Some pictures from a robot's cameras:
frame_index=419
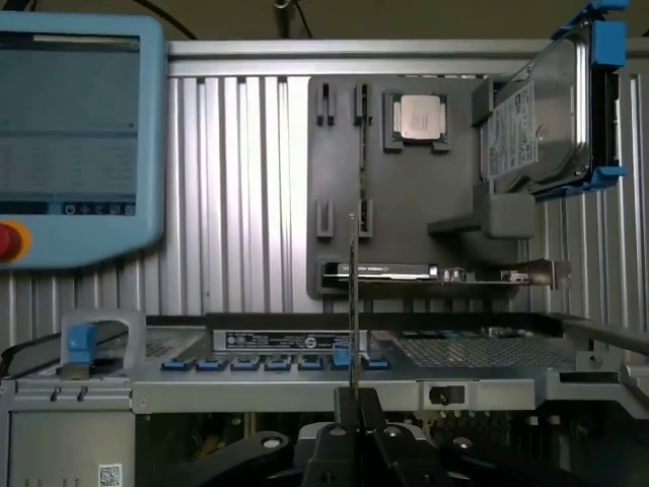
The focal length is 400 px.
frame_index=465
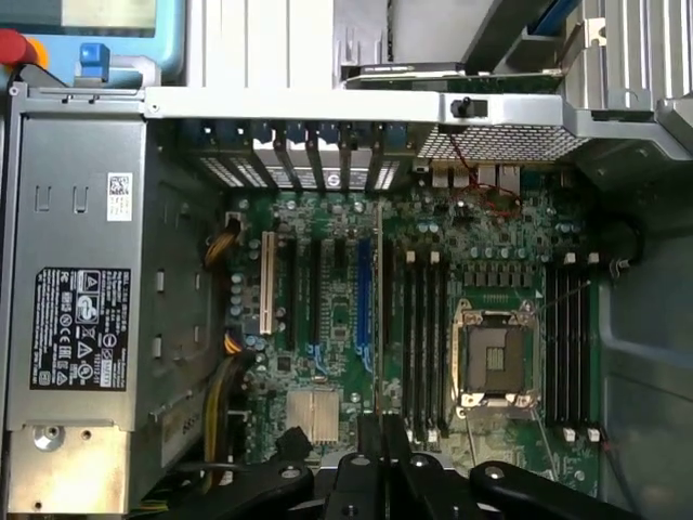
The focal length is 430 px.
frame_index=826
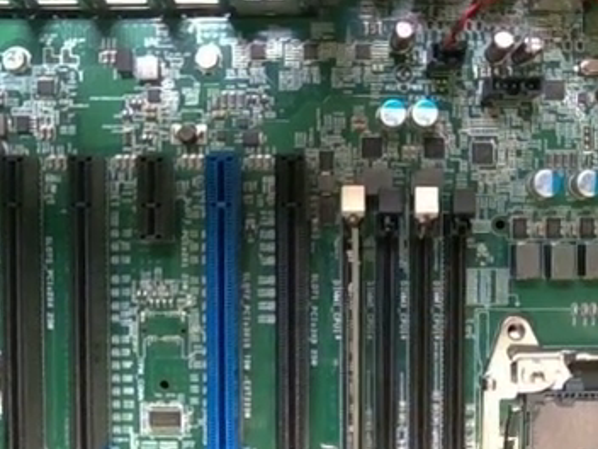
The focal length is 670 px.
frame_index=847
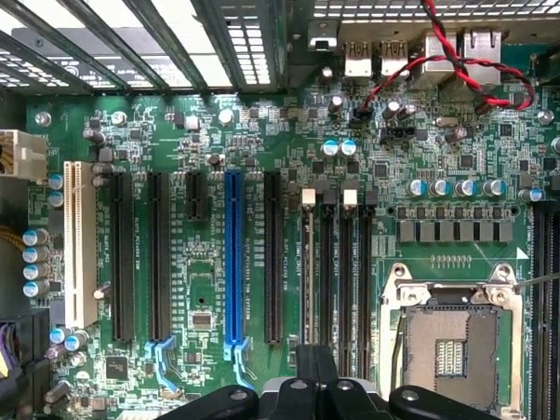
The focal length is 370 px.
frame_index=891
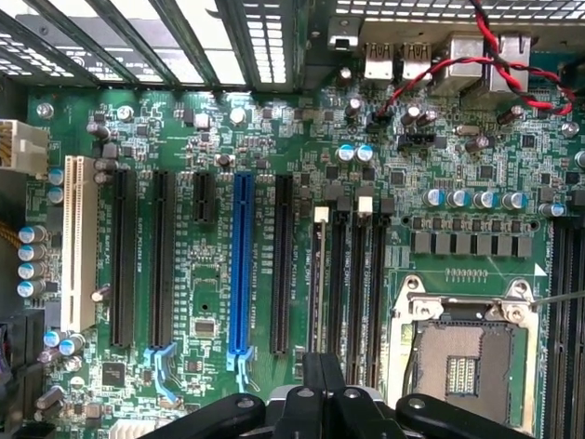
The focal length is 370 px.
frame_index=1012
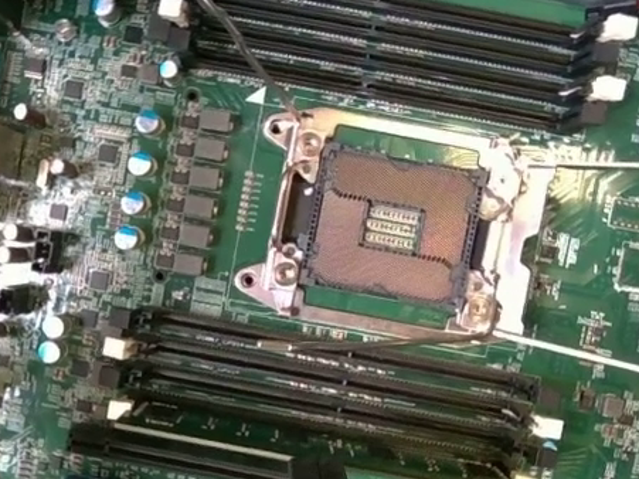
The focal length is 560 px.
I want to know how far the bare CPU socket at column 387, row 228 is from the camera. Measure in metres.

0.20 m.

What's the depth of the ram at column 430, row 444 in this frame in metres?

0.20 m.

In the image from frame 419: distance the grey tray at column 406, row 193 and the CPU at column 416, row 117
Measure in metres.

0.07 m.

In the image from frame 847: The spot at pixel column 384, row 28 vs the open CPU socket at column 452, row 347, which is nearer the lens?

The spot at pixel column 384, row 28.

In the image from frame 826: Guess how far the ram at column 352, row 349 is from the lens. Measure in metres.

0.20 m.

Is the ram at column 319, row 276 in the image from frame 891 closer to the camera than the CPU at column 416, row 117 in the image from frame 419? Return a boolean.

True

